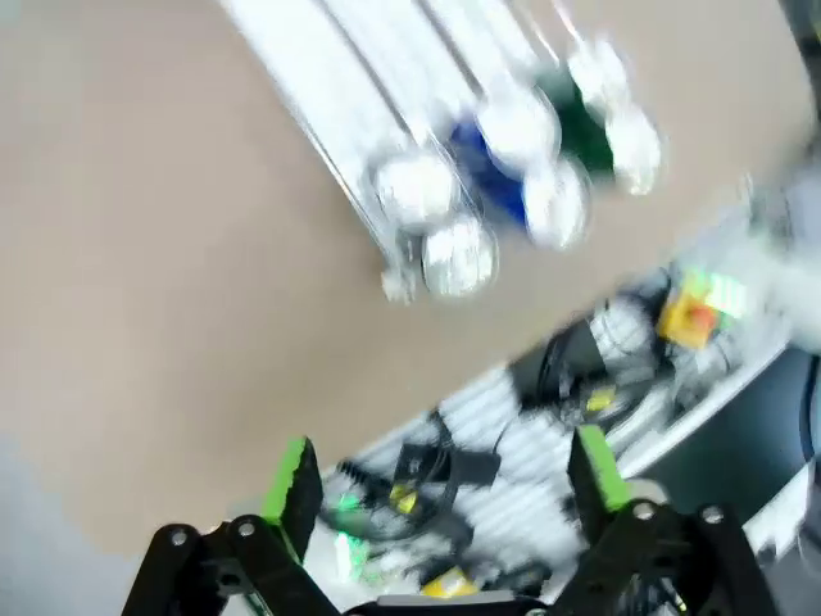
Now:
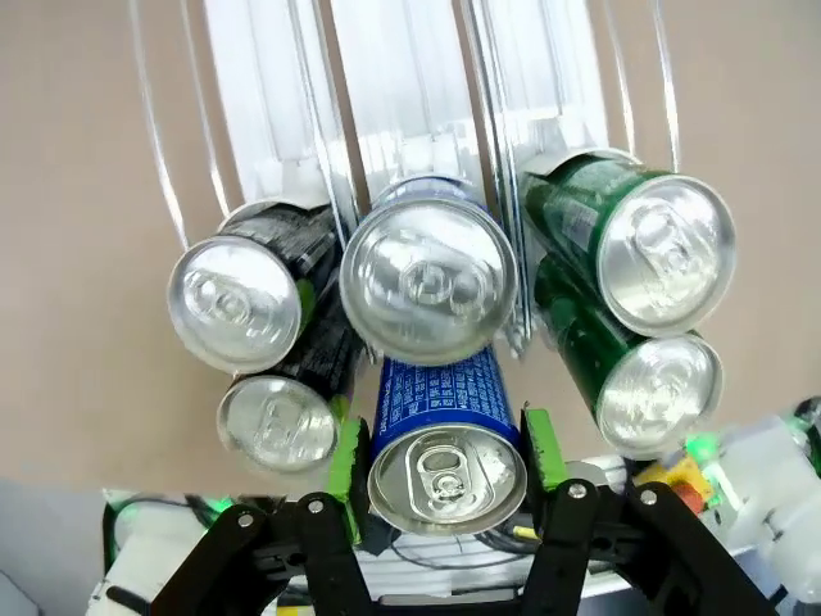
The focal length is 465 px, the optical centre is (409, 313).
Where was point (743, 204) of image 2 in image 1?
[635, 83]
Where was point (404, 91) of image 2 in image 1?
[422, 82]
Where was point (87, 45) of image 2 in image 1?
[169, 111]
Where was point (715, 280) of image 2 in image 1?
[633, 94]
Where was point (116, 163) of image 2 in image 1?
[225, 190]
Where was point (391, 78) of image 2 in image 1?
[412, 76]
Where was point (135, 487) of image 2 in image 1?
hidden
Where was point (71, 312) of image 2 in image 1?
[202, 331]
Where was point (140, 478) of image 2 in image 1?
hidden
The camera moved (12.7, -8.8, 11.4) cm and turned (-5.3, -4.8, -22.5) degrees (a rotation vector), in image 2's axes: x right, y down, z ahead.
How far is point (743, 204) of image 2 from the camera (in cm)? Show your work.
In image 1: (635, 83)
Lens distortion: too large to triangulate
Depth ≈ 25.3 cm
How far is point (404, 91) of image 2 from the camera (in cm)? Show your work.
In image 1: (422, 82)
Lens distortion: too large to triangulate
Depth ≈ 23.3 cm
